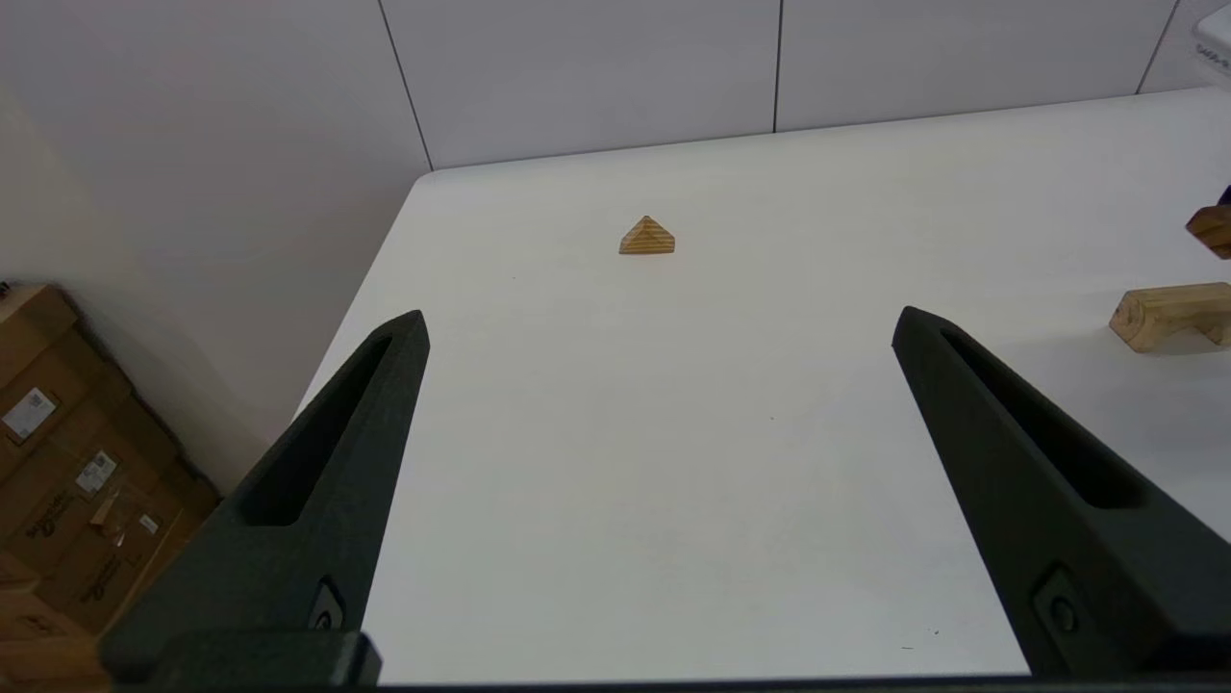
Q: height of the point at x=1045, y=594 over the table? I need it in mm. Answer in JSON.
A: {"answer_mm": 217}
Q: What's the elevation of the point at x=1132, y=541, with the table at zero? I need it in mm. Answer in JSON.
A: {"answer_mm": 230}
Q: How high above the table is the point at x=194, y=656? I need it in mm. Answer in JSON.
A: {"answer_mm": 241}
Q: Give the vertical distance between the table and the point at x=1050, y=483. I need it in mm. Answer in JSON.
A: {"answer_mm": 228}
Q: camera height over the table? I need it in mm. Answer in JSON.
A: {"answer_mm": 296}
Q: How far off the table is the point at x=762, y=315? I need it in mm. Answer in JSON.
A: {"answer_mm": 0}
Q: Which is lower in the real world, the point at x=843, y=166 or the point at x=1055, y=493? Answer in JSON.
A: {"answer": "point at x=843, y=166"}
